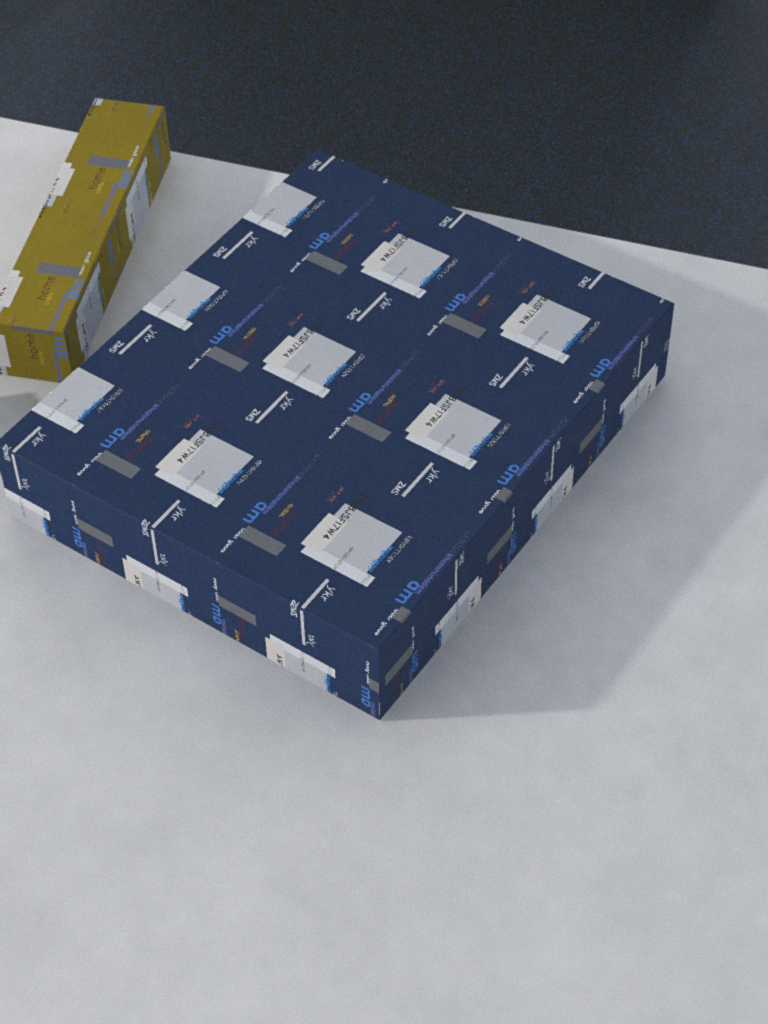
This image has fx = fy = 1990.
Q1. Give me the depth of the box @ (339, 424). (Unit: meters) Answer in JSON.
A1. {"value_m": 0.965}

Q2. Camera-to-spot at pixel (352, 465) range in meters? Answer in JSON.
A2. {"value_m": 0.947}

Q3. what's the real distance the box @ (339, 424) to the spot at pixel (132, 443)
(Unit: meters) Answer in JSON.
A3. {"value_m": 0.100}

